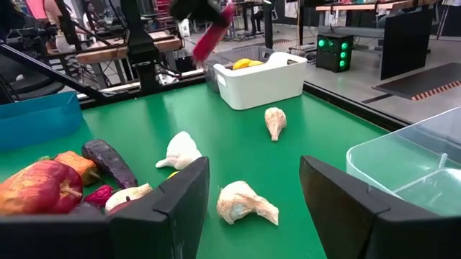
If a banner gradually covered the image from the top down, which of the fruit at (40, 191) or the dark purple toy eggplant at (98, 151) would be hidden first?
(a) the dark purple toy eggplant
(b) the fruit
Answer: a
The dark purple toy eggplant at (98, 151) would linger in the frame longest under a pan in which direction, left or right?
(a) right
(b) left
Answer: b
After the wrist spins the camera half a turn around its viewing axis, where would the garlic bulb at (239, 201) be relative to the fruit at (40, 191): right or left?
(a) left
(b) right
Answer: a
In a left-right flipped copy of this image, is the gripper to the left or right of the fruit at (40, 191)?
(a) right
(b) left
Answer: b
